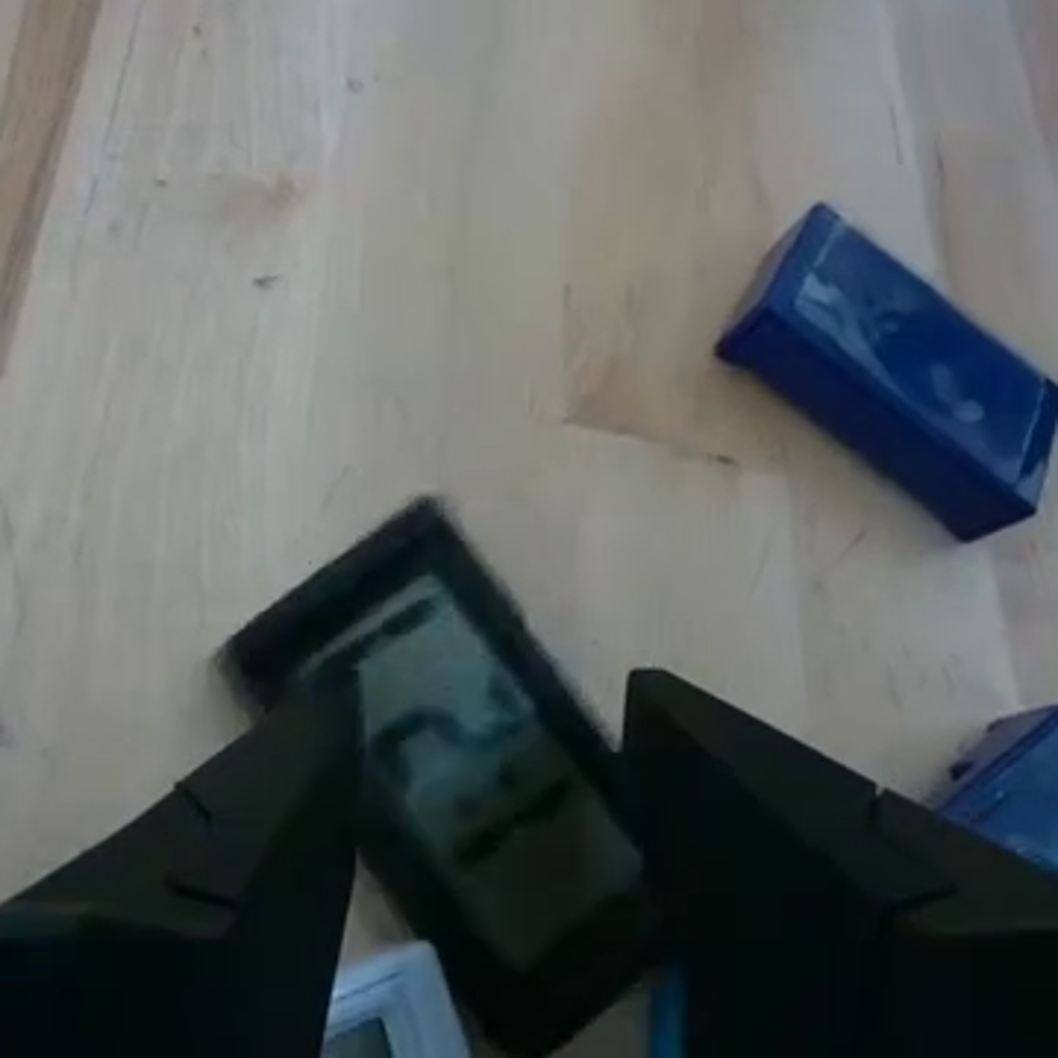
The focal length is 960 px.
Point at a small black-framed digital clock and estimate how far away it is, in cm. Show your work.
Pixel: (501, 850)
Edge pixels: (322, 571), (622, 992)
Span in pixels = sqrt((622 - 322)**2 + (992 - 571)**2) = 517 px
Physical span ~ 6.7 cm
Depth = focal length * physical span / span in pixels = 960 * 6.7 / 517 = 12.4 cm
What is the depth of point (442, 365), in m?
0.157
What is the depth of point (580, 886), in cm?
12.3
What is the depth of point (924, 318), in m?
0.173
